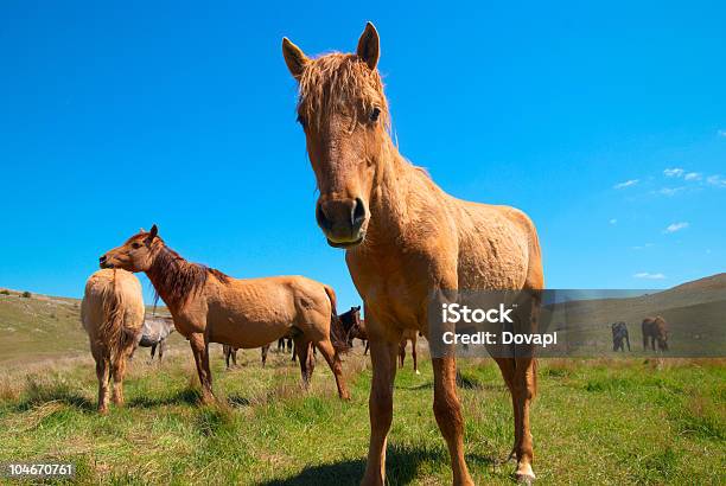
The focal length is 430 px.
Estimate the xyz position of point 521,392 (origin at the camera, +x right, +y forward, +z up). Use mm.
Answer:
(1472, 4008, -1395)

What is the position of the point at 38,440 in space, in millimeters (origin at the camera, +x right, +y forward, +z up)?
(-3393, 4508, -2065)

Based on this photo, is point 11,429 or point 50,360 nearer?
point 11,429

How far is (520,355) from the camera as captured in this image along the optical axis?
13.4 feet

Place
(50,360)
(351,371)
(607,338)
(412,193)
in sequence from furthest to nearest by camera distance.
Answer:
(50,360), (351,371), (607,338), (412,193)

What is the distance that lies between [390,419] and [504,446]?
5.82 feet

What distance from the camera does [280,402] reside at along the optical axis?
567 centimetres

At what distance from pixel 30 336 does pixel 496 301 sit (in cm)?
3622

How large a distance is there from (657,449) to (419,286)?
307cm

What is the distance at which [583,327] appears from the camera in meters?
6.07

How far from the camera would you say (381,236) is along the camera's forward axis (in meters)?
2.79

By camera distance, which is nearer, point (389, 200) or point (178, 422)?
point (389, 200)

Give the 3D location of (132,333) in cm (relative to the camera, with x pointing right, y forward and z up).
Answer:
(-418, 780, -164)

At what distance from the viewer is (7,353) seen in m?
24.5

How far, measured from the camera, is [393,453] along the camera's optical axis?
3.84 m

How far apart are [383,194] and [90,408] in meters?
6.42

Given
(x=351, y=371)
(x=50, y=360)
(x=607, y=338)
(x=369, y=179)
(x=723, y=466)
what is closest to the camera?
(x=369, y=179)

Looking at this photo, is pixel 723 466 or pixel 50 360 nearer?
pixel 723 466

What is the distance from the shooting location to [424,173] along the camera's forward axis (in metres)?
3.67

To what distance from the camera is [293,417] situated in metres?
5.08

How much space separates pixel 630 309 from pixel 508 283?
10.6ft

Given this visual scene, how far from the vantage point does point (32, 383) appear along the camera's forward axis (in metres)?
7.87

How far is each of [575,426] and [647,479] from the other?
5.64 ft
